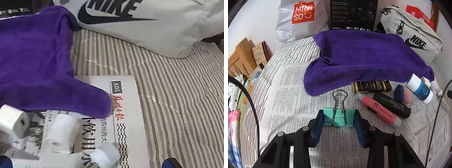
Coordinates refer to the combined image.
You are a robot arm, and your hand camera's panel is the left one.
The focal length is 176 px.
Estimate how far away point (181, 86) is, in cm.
24.3
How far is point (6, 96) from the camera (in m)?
0.192
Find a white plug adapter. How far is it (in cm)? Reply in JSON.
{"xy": [11, 120], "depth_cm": 17.4}
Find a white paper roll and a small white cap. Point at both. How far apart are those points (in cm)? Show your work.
White paper roll: at (60, 131), depth ≈ 16.9 cm
Small white cap: at (106, 156), depth ≈ 16.6 cm
Gap in the image plane ≈ 5.0 cm
Depth gap = 16.9 - 16.6 = 0.3 cm
Straight-line distance = √(gap in the image plane² + depth gap²) = √(5.0² + 0.3²) = 5.0 cm
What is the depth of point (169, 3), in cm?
21.6
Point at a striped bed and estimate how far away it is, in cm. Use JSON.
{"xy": [198, 96], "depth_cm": 23.3}
